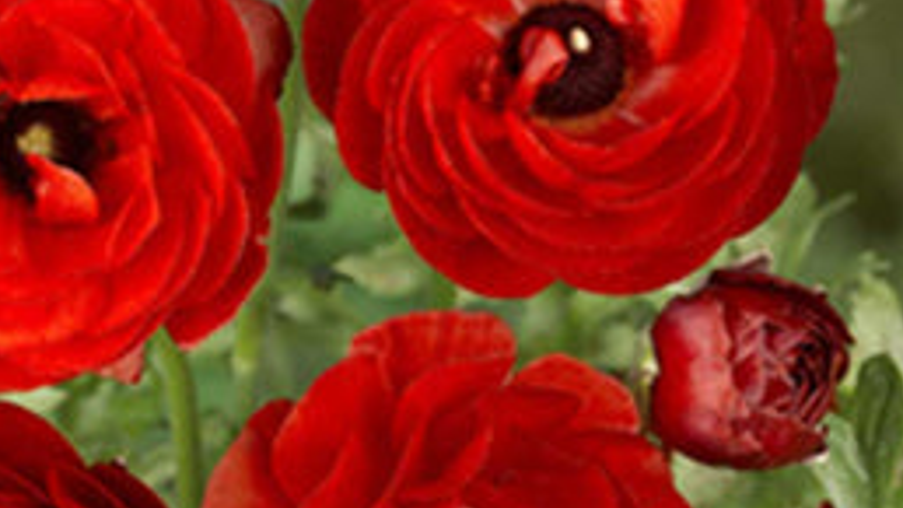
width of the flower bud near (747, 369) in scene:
4 centimetres
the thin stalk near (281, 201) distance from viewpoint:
69 centimetres
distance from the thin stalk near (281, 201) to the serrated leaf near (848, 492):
13 centimetres
